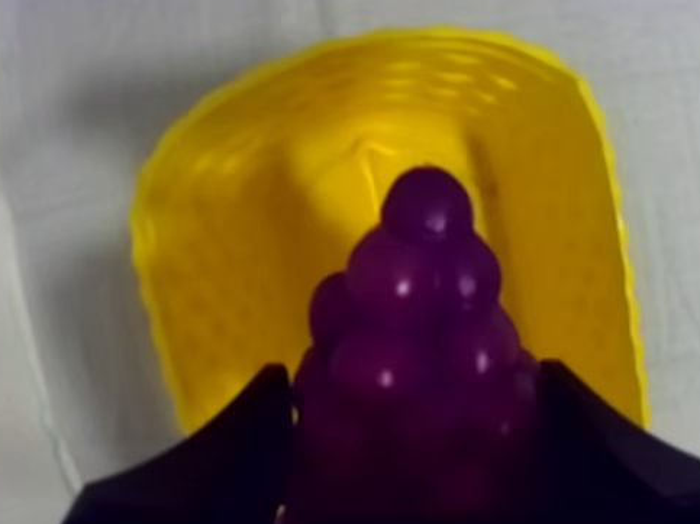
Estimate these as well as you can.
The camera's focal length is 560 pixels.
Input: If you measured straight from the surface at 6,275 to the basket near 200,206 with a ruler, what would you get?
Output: ~22.6 cm
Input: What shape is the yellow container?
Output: It is roughly rectangular with rounded corners.
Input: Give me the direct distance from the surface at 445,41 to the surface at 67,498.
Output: Just about 44.1 cm.
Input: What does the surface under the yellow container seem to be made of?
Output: It seems to be covered with a pale fabric.
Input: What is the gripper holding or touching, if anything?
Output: A bunch of purple grapes
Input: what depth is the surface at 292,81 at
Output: Roughly 21.8 cm.
